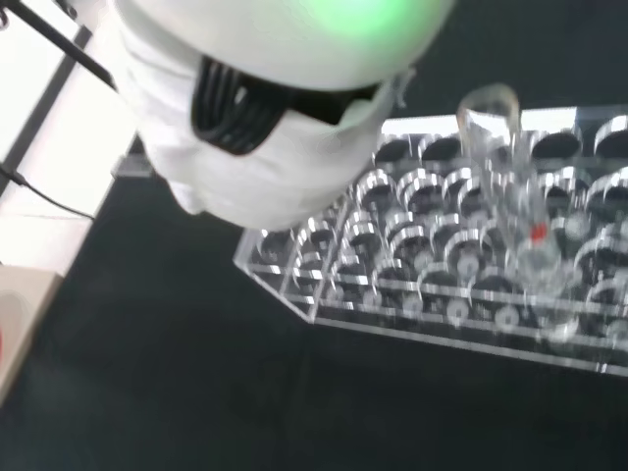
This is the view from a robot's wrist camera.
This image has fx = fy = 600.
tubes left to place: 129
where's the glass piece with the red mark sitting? in the clear rack
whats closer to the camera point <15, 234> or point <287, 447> point <287, 447>
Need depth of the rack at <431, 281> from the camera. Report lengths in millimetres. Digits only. 298
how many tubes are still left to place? There are 129 tubes left to place.
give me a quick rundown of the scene A clear plastic rack with rows of round holes sits on a dark surface, with a clear glass piece with a red mark standing in it. A white gripper part with a black ribbed piece and a green glow hangs in from the top. The left edge shows a bright white area with some dark cables.
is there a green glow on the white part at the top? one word Yes
